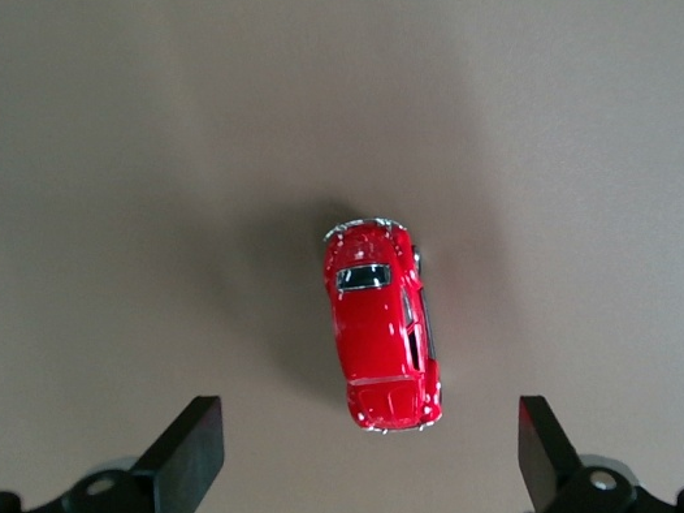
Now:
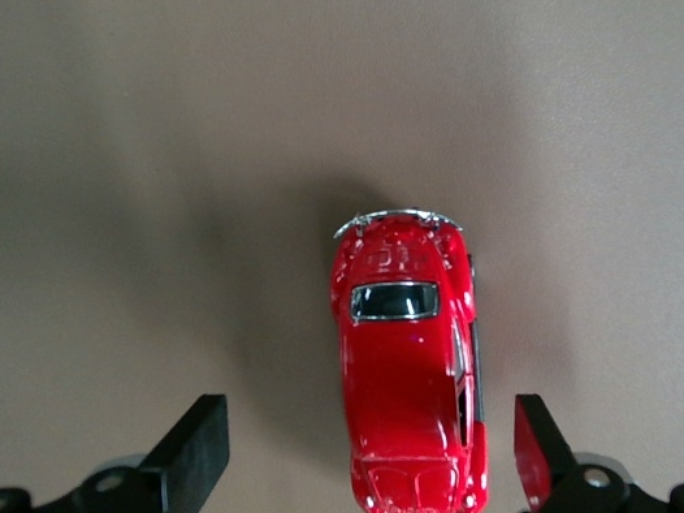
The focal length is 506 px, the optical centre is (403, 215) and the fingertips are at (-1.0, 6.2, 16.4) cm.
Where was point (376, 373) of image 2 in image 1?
[357, 325]
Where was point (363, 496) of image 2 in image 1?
[355, 413]
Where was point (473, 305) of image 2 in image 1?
[418, 278]
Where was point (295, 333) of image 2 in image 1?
[300, 304]
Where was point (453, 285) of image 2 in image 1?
[401, 266]
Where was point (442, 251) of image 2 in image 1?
[394, 244]
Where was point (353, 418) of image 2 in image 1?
[343, 357]
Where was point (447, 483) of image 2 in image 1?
[411, 398]
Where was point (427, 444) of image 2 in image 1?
[394, 370]
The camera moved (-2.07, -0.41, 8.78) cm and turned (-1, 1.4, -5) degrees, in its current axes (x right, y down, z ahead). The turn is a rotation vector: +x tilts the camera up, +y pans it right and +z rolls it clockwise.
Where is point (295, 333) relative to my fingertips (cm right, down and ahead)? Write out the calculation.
Match in image 1: (300, 304)
Lens distortion: small
With the camera's turn undone = (300, 304) rotated by (1, -1.4, 5) degrees = (280, 286)
Shift in y = 286 − 333 = -47 px
Pixels from centre = 286 − 215 = 71 px
Depth = (focal length × move down − pixels from centre × move ahead) ÷ shift = (506 × (-0.41) − 71 × 8.78) ÷ (-47) = (-207.46 − 623.38) ÷ (-47) = -830.84 ÷ (-47) = 17.7 cm
Right of the camera = (x − centre x) × depth ÷ focal length = (295 − 403) × 17.7 ÷ 506 = -3.8 cm
Down from the camera = (y − centre y) × depth ÷ focal length = (333 − 215) × 17.7 ÷ 506 = 4.1 cm
Offset = (right, down, depth) − fingertips = (-3.8, 4.1, 17.7) − (-1.0, 6.2, 16.4) = (-2.8, -2.1, 1.3) cm
If I closed now, would that point be between the fingertips? no
